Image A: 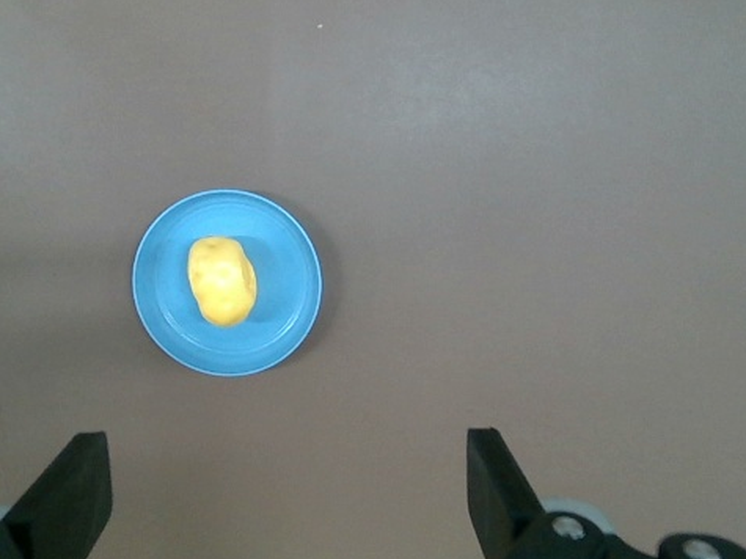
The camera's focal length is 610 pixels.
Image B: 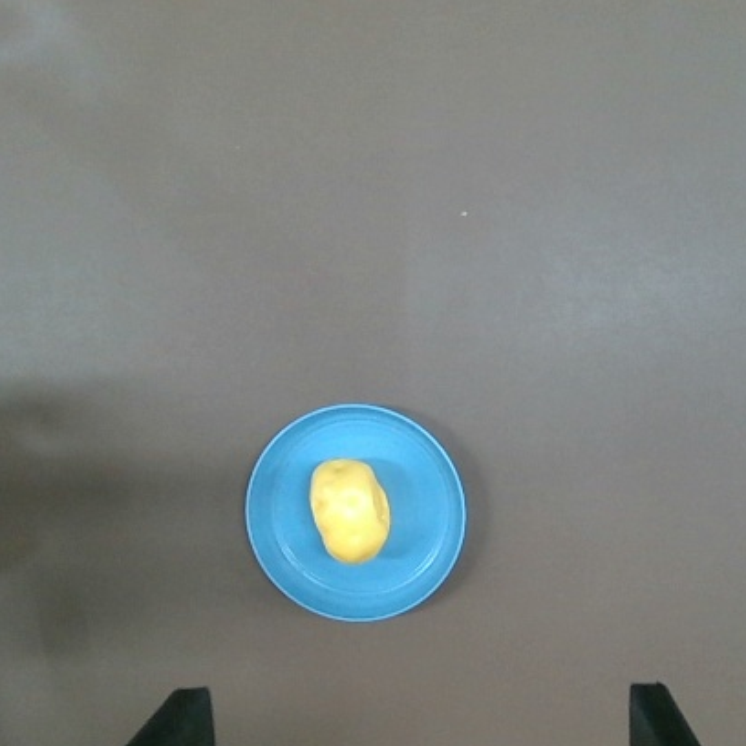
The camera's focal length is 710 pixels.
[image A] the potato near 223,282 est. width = 66 mm
